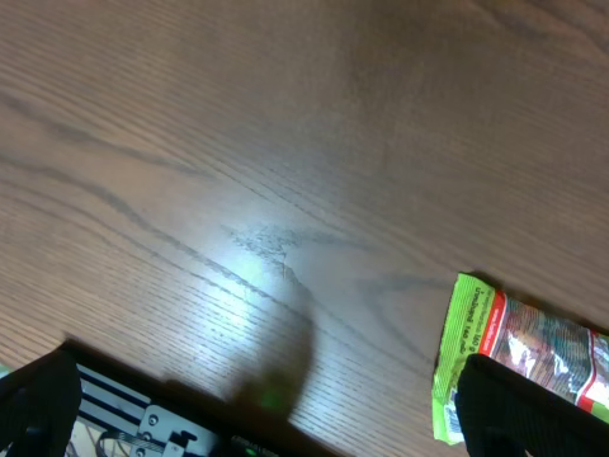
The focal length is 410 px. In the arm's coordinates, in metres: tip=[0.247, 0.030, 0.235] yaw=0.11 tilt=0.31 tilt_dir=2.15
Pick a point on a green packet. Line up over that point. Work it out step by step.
Green packet: pixel (607, 375)
Where the gripper would land: (305, 216)
Gap right in the picture ~ 0.218 m
Gap up in the picture ~ -0.101 m
Picture right, in the arm's axes = (cos(yaw), sin(yaw)) = (cos(0.11), sin(0.11)) = (0.994, 0.110)
Picture up, in the arm's axes = (-sin(yaw), cos(yaw)) = (-0.110, 0.994)
Move = gap right * picture right + gap up * picture up = 0.218 * (0.994, 0.110) + (-0.101) * (-0.110, 0.994) = (0.228, -0.076) m
Target = tip + move = (0.247, 0.030) + (0.228, -0.076) = (0.475, -0.046) m
Distance to move = sqrt(0.228**2 + (-0.076)**2) = 0.240 m
Lined up already (within 0.02 m)? 0.240 >= 0.02, so no
